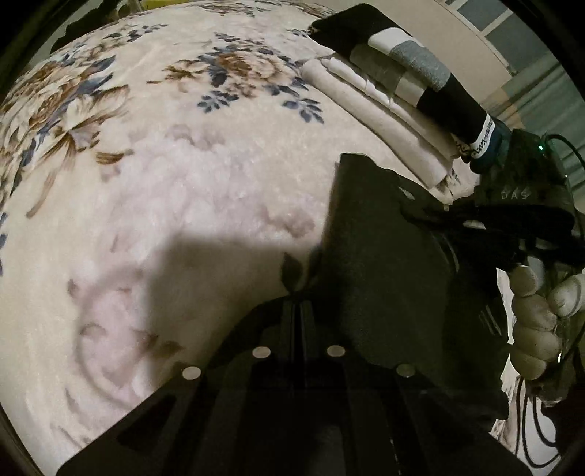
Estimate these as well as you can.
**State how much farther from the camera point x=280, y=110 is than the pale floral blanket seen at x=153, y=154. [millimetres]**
63 millimeters

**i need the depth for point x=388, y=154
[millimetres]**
247 millimeters

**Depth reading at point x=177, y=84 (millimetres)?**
147 millimeters

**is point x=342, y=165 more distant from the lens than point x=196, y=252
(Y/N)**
Y

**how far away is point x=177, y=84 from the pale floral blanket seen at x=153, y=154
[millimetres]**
94 millimeters

